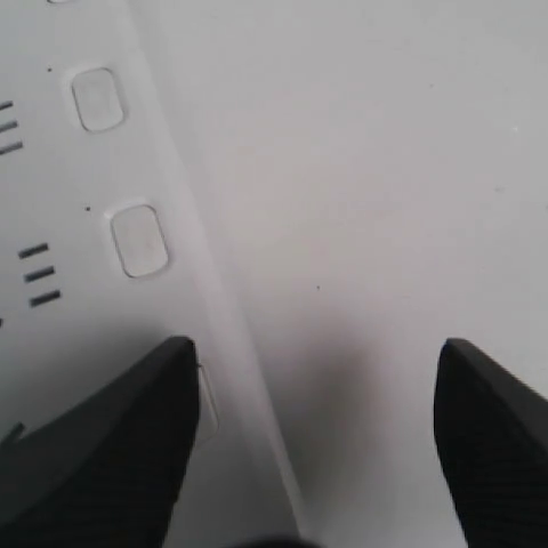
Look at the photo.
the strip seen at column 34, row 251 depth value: 5in
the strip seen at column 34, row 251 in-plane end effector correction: 3in left / 1in up
